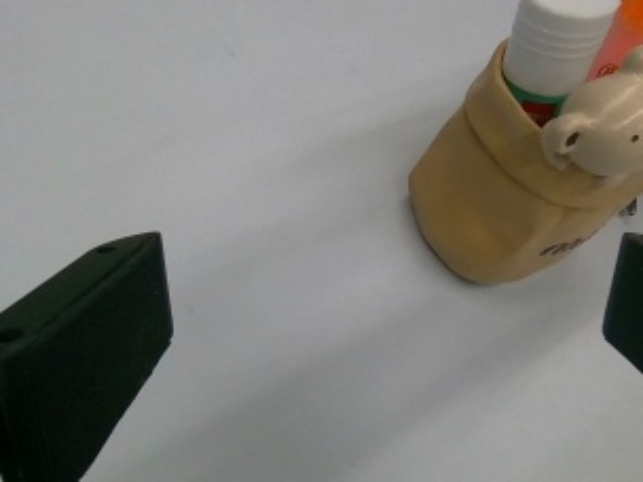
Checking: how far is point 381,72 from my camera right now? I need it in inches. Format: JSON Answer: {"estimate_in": 10}
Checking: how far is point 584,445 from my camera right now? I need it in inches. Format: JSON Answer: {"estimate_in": 7}
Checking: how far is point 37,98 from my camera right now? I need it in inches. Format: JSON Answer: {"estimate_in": 8}
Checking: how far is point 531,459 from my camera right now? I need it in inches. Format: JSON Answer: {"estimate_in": 6}
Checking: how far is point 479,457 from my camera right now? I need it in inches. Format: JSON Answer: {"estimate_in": 6}
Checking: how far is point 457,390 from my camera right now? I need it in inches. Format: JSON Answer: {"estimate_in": 7}
